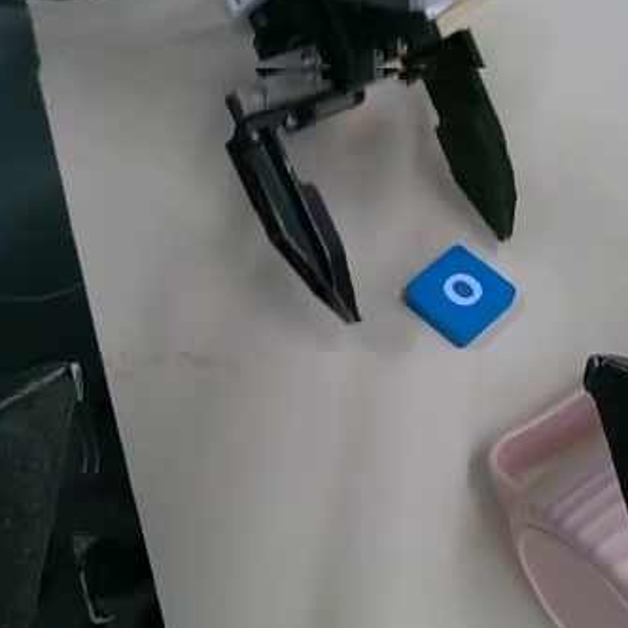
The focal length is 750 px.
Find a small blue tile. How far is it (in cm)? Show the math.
Position in the image: (456, 294)
Endpoints: (429, 267), (491, 322)
Span in pixels = √((491 - 429)² + (322 - 267)²) = 83 px
Real span ≈ 3.2 cm
Depth = focal length × real span / span in pixels = 750 × 3.2 / 83 = 28.9 cm
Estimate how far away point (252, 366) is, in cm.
28.1
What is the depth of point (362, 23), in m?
0.234
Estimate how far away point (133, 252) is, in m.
0.316
